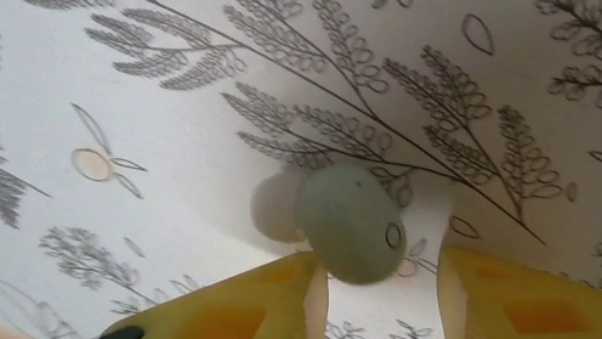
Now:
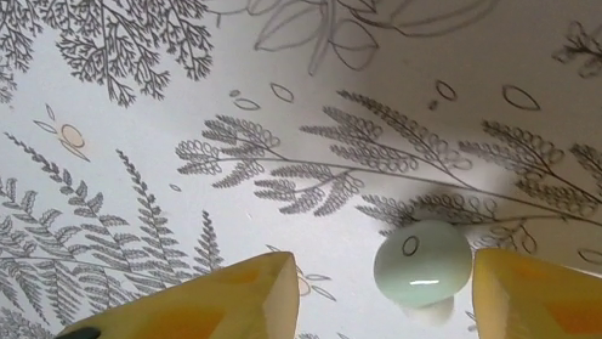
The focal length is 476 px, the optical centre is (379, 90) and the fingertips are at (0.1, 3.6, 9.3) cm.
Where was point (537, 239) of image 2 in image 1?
[415, 194]
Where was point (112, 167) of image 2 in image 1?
out of view
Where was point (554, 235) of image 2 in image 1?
[434, 194]
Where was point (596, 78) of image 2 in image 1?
[564, 44]
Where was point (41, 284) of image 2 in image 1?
out of view
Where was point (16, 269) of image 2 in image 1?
out of view
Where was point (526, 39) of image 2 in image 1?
out of view
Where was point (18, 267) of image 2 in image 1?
out of view
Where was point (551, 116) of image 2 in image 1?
[499, 66]
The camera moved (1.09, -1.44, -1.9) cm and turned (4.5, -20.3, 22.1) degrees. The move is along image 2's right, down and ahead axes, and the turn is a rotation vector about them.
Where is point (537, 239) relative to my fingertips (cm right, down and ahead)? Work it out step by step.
In image 1: (415, 194)
Lens distortion: small
Without the rotation = (415, 194) rotated by (-4.5, 20.3, -22.1) degrees = (647, 188)
Shift in x = 647 - 537 = 110 px
Pixels from centre = 647 - 379 = 268 px
Depth = (focal length * move right - pixels from centre * move ahead) / shift = (476 * 1.09 - 268 * (-1.9)) / 110 = (518.84 - (-509.2)) / 110 = 1028.04 / 110 = 9.3 cm
Right of the camera = (x - centre x) * depth / focal length = (537 - 379) * 9.3 / 476 = 3.1 cm
Down from the camera = (y - centre y) * depth / focal length = (239 - 90) * 9.3 / 476 = 2.9 cm
From the fingertips = (right, down, depth) - fingertips = (3.1, 2.9, 9.3) - (0.1, 3.6, 9.3) = (3.0, -0.7, 0.0) cm
Between the fingers? maybe
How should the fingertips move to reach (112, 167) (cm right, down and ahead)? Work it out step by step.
In image 1: out of view, so can't triangulate
Estimated depth: about 13.0 cm
Right of the camera = (x - centre x) * depth / focal length = (112 - 379) * 13.0 / 476 = -7.3 cm
Down from the camera = (y - centre y) * depth / focal length = (167 - 90) * 13.0 / 476 = 2.1 cm
From the fingertips = (right, down, depth) - fingertips = (-7.3, 2.1, 13.0) - (0.1, 3.6, 9.3) = (-7.4, -1.5, 3.7) cm
Between the fingers? no
